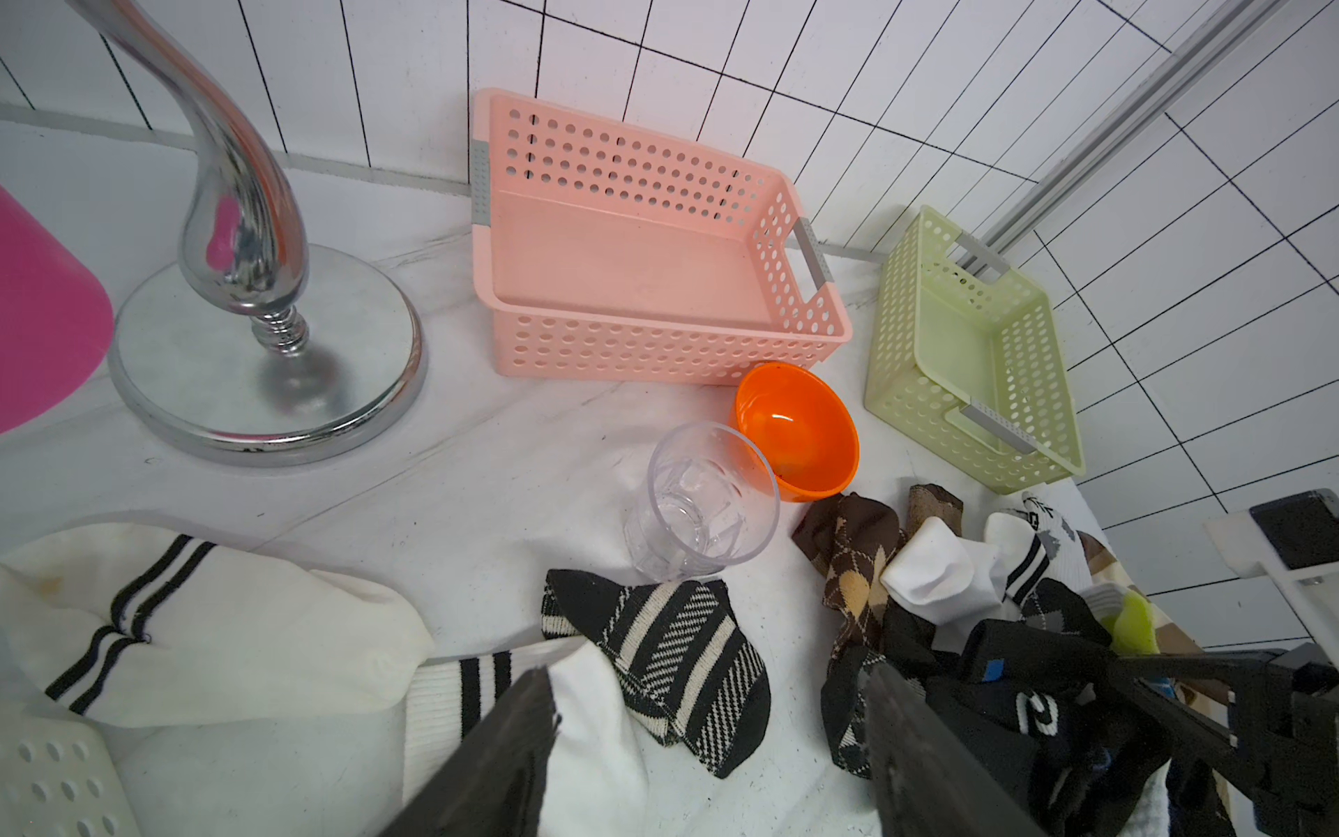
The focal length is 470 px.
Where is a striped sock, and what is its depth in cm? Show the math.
Position in the image: (690, 669)
Opposite edges: (600, 576), (764, 731)
Size in pixels = √((764 − 600)² + (731 − 576)²) = 226 px
Real size ≈ 13.3 cm
Depth = focal length × real size ÷ size in pixels = 470 × 13.3 ÷ 226 = 27.7 cm
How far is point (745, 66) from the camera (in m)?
0.427
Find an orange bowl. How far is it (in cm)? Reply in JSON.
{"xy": [792, 416], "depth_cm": 40.7}
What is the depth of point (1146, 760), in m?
0.295
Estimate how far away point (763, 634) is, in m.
0.335
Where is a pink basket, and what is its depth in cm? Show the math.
Position in the image: (634, 274)
Opposite edges: (655, 380), (665, 135)
Size in pixels = √((665 − 655)² + (380 − 135)²) = 245 px
Real size ≈ 22.3 cm
Depth = focal length × real size ÷ size in pixels = 470 × 22.3 ÷ 245 = 42.8 cm
